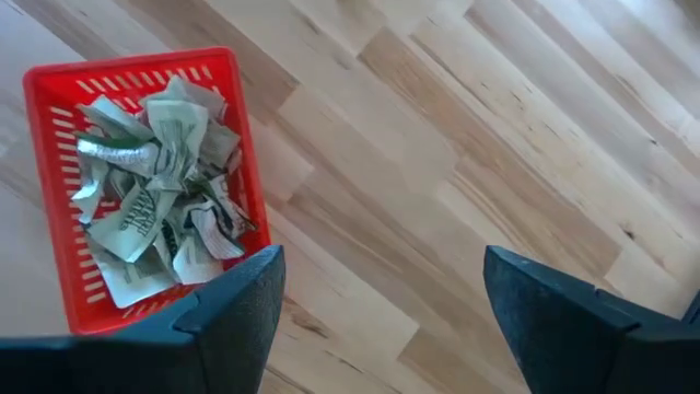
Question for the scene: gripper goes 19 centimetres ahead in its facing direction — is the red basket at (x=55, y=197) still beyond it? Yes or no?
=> no
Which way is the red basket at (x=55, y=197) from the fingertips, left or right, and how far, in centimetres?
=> 17.6 to the left
